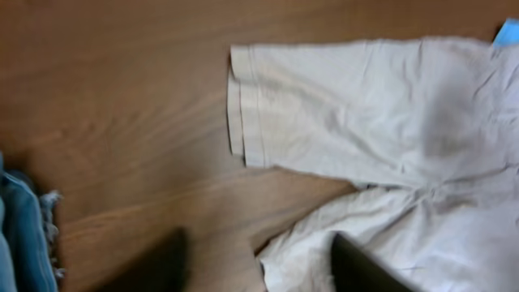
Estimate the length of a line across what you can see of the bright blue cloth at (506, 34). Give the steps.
Real size ≈ 4.7 cm
Opposite edges: (506, 20), (506, 45)
Apparent size = 45 − 20 = 25 px
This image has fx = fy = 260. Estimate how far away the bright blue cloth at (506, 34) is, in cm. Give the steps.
Depth = focal length × real size / apparent size = 260 × 4.7 / 25 = 48.9 cm
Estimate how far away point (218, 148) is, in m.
0.384
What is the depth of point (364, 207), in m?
0.414
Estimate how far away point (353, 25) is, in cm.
43.5
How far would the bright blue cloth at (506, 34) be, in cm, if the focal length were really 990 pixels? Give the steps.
Depth = focal length × real size / apparent size = 990 × 4.7 / 25 = 186.1 cm
